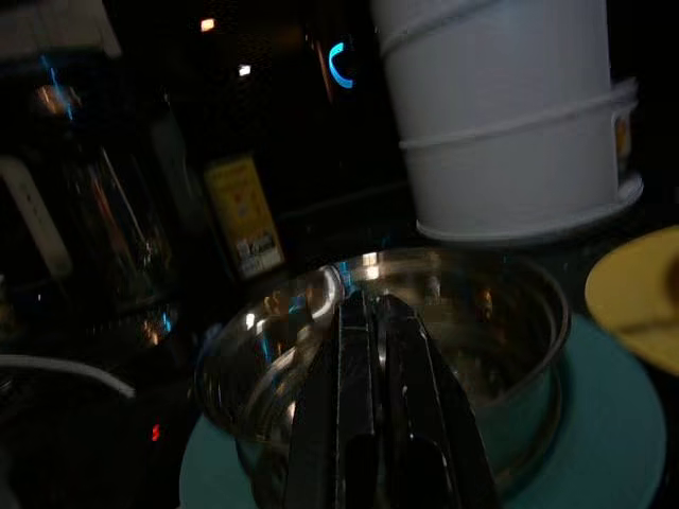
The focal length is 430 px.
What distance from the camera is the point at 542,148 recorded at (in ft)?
1.244

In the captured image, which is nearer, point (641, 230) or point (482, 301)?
point (482, 301)

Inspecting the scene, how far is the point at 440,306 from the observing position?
22.4 centimetres

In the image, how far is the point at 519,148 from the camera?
383 millimetres

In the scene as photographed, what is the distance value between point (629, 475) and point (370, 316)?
0.390ft

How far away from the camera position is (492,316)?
0.205 metres

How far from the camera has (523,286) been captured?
19.6 cm

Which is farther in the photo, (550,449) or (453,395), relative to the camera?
(550,449)

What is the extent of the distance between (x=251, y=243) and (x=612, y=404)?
16.12 inches

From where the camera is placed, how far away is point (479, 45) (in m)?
0.368

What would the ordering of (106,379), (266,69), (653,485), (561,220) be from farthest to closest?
(266,69) > (561,220) > (106,379) > (653,485)

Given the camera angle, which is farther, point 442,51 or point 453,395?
point 442,51

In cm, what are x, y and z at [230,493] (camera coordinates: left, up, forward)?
(4.7, -10.3, 18.0)

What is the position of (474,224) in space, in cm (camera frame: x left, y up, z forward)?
(-13.0, 2.5, 42.5)

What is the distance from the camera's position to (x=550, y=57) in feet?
1.180

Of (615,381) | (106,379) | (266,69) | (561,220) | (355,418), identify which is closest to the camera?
(355,418)

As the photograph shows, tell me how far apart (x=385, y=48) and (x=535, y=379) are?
39.5 cm

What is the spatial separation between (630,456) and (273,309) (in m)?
0.167

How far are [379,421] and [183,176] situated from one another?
1.365 ft

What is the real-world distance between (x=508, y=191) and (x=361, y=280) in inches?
8.48

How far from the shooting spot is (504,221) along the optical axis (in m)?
0.408

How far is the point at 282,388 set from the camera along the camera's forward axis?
0.216 meters

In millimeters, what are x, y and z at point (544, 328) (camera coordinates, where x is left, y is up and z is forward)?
(-84, -33, 179)
